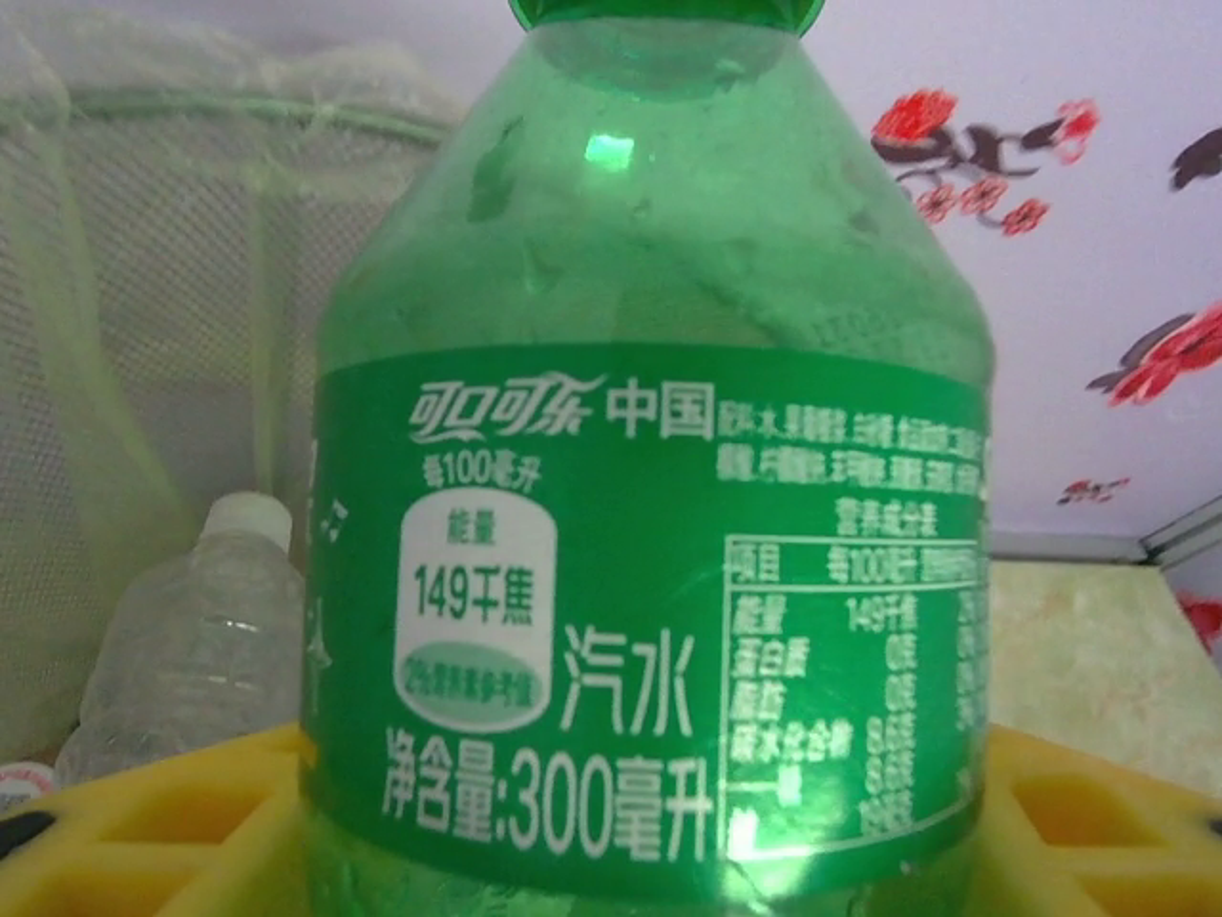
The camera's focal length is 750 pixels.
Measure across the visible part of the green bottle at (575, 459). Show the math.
Physical size ≈ 6.2 cm
Opposite edges: (316, 454), (984, 467)
Size in pixels = √((984 - 316)² + (467 - 454)²) = 668 px
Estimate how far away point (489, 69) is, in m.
0.27
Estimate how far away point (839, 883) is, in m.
0.06
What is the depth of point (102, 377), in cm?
21.8
